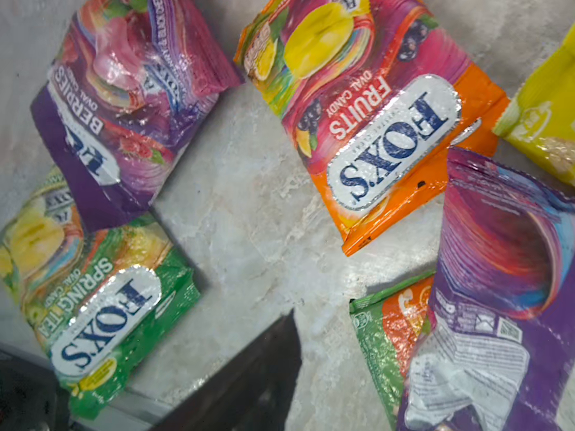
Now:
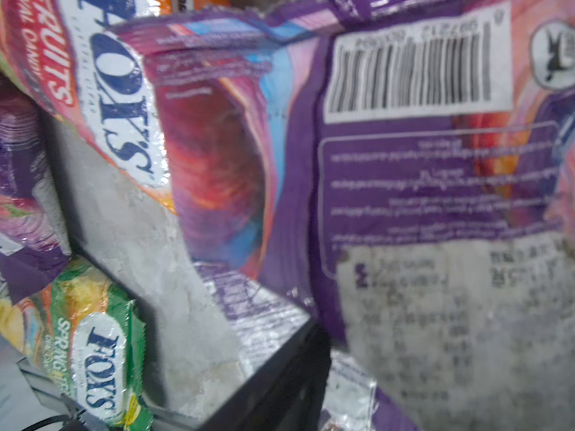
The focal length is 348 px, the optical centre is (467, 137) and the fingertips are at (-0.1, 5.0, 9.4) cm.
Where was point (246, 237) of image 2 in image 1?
[533, 297]
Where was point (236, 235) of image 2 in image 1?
[525, 293]
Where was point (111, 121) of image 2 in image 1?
[362, 162]
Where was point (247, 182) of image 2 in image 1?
[538, 270]
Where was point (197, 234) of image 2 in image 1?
[489, 282]
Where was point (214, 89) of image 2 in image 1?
[522, 214]
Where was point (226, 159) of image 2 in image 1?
[525, 253]
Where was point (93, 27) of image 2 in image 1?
[406, 120]
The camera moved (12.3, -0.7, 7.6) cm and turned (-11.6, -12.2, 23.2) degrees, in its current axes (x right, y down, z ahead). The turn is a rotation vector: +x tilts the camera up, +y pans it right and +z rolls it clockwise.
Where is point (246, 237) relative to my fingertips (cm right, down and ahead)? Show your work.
Match in image 1: (533, 297)
Lens distortion: small
With the camera's turn undone = (533, 297) rotated by (11.6, 12.2, -23.2) degrees = (652, 175)
Shift in x = 652 − 246 = 406 px
Pixels from centre = 652 − 467 = 185 px
Depth = (focal length × move right − pixels from centre × move ahead) / shift = (348 × 12.3 − 185 × 7.6) / 406 = (4280.4 − 1406) / 406 = 2874.4 / 406 = 7.1 cm
Right of the camera = (x − centre x) × depth / focal length = (246 − 467) × 7.1 / 348 = -4.5 cm
Down from the camera = (y − centre y) × depth / focal length = (237 − 137) × 7.1 / 348 = 2.0 cm
From the fingertips = (right, down, depth) − fingertips = (-4.5, 2.0, 7.1) − (-0.1, 5.0, 9.4) = (-4.4, -3.0, -2.3) cm
Between the fingers? no
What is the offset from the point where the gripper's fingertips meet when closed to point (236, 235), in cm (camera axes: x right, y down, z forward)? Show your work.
Match in image 1: (525, 293)
Lens distortion: small
With the camera's turn undone = (525, 293) rotated by (11.6, 12.2, -23.2) degrees = (643, 174)
Shift in x = 643 − 236 = 407 px
Pixels from centre = 643 − 467 = 176 px
Depth = (focal length × move right − pixels from centre × move ahead) / shift = (348 × 12.3 − 176 × 7.6) / 407 = (4280.4 − 1337.6) / 407 = 2942.8 / 407 = 7.2 cm
Right of the camera = (x − centre x) × depth / focal length = (236 − 467) × 7.2 / 348 = -4.8 cm
Down from the camera = (y − centre y) × depth / focal length = (235 − 137) × 7.2 / 348 = 2.0 cm
From the fingertips = (right, down, depth) − fingertips = (-4.8, 2.0, 7.2) − (-0.1, 5.0, 9.4) = (-4.7, -3.0, -2.2) cm
Between the fingers? no
